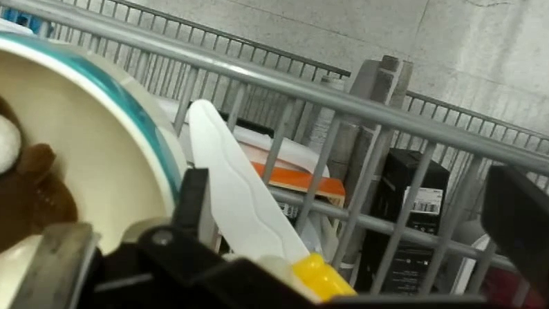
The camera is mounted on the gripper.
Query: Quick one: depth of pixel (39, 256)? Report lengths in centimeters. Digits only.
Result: 11
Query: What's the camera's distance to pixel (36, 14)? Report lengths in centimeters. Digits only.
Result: 19
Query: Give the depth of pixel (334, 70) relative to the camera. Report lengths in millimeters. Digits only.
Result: 797
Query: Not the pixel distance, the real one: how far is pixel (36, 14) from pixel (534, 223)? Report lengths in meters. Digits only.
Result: 0.18
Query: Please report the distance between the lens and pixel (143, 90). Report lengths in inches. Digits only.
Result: 7
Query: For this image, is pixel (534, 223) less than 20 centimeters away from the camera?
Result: Yes.
